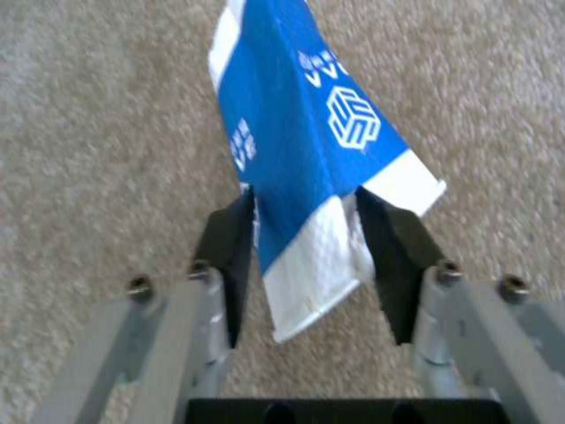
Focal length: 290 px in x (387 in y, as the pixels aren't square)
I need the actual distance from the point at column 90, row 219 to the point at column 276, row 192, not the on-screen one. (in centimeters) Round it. My estimate is 15 centimeters.
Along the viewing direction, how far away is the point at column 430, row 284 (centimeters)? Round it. It's roughly 8 centimeters from the lens.
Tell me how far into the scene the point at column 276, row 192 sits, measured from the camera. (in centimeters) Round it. Looks like 14 centimeters.
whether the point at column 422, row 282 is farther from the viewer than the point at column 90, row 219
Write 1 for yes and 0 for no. 0
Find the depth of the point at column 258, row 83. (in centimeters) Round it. Its depth is about 16 centimeters.
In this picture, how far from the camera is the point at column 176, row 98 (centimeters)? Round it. The camera is 21 centimeters from the point at column 176, row 98.
